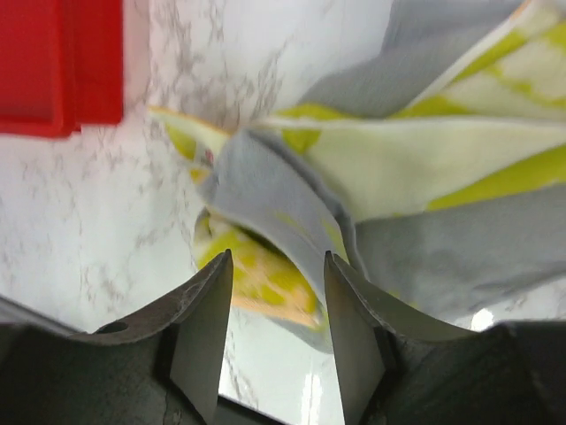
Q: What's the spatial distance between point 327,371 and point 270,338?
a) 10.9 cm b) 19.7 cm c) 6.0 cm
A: c
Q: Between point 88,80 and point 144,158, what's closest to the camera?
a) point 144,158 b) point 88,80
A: b
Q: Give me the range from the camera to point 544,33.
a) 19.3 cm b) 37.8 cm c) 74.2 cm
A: a
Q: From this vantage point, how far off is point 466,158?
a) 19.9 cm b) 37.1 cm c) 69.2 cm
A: a
